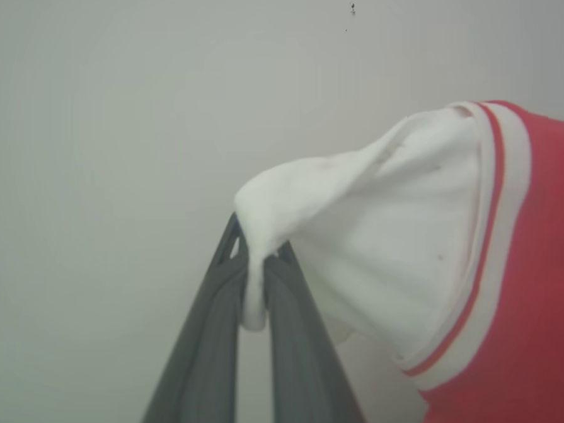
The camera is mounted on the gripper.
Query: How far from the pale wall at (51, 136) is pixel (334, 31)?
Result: Roughly 32.3 centimetres.
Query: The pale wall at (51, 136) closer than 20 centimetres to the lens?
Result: Nope.
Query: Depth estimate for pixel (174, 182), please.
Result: Roughly 34.3 centimetres.
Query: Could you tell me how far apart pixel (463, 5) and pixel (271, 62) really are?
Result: Roughly 19.8 centimetres.
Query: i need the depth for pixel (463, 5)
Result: Roughly 29.7 centimetres.
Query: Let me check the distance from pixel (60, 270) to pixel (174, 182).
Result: Roughly 19.6 centimetres.
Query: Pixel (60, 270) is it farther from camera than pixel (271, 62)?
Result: Yep.
